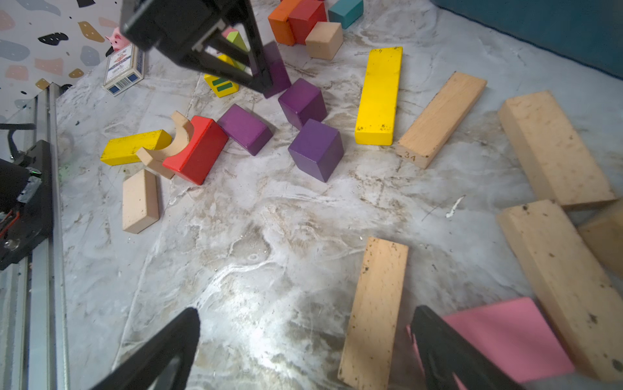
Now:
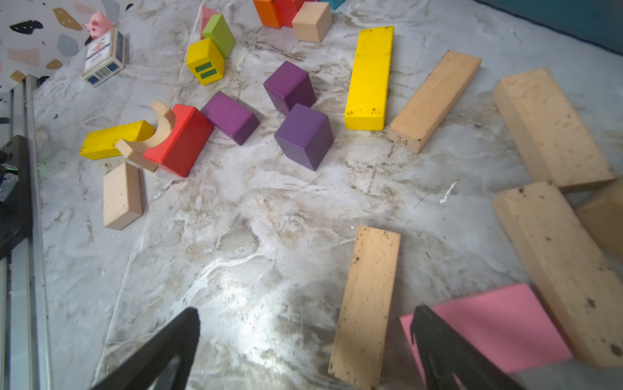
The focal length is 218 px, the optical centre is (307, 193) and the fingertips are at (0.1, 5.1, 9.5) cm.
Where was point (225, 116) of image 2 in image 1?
[240, 128]
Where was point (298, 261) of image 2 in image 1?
[308, 269]
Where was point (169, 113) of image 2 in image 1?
[188, 124]
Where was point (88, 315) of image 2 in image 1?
[104, 315]
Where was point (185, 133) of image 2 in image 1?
[202, 143]
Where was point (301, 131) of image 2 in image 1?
[314, 145]
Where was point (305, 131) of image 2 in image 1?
[319, 145]
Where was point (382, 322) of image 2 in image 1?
[390, 331]
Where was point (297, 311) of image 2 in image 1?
[307, 318]
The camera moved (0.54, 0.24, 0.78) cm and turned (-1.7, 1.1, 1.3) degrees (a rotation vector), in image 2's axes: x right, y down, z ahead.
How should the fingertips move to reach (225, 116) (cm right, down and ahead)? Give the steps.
Match in image 1: (240, 128)
Lens distortion: small
Without the rotation = (240, 128) rotated by (1.7, -1.1, -1.3) degrees = (233, 122)
Disparity in x = 233 - 225 = 8 px, too small to triangulate
Depth ~ 20.4 cm
Right of the camera ~ -7.6 cm
Down from the camera ~ -6.7 cm
From the fingertips = (right, down, depth) - fingertips = (-7.6, -6.7, 20.4) - (0.1, 5.1, 9.5) = (-7.7, -11.8, 10.9) cm
Between the fingers? no
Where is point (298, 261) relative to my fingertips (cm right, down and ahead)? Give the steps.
Match in image 1: (308, 269)
Lens distortion: small
Without the rotation = (308, 269) rotated by (1.7, -1.1, -1.3) degrees = (305, 262)
Disparity in x = 305 - 298 = 7 px, too small to triangulate
Depth ~ 15.1 cm
Right of the camera ~ -0.6 cm
Down from the camera ~ 4.4 cm
From the fingertips = (right, down, depth) - fingertips = (-0.6, 4.4, 15.1) - (0.1, 5.1, 9.5) = (-0.7, -0.7, 5.6) cm
Between the fingers? no
